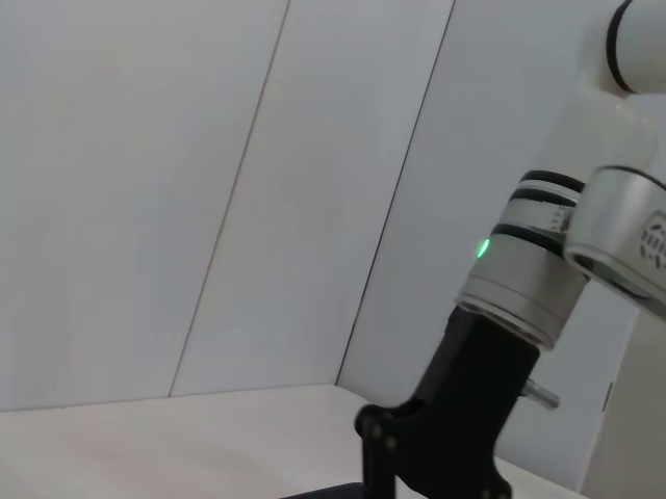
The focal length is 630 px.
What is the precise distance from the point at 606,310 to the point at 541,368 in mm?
120

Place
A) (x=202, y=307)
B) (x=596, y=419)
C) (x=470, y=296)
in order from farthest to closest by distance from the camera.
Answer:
(x=596, y=419), (x=202, y=307), (x=470, y=296)

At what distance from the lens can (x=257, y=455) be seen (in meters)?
0.63

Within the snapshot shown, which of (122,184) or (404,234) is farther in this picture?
(404,234)

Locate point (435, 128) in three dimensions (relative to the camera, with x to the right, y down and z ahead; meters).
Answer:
(0.175, -0.199, 1.014)

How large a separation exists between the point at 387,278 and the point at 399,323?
0.08 meters

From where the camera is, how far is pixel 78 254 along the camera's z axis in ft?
1.86

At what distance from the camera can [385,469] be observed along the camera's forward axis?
37.9 cm

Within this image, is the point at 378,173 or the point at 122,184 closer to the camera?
the point at 122,184

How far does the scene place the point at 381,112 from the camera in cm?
92.7

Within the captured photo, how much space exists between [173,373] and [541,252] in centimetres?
46.3

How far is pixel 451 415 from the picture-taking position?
1.251 ft

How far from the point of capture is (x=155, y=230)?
0.63 metres

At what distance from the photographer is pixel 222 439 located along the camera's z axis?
2.115 feet

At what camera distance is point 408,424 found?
0.38 m

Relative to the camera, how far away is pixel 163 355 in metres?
0.69

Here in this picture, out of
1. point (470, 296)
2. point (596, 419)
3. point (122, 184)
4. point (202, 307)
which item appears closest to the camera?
point (470, 296)

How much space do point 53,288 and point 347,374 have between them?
0.57m

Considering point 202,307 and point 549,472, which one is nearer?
point 202,307

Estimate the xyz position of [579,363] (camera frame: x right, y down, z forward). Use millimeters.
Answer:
(352, 154, 889)

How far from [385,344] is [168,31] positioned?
1.968 ft

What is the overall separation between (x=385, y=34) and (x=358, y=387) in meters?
0.54

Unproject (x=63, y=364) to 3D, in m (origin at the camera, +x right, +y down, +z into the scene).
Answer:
(-0.241, 0.103, 0.589)
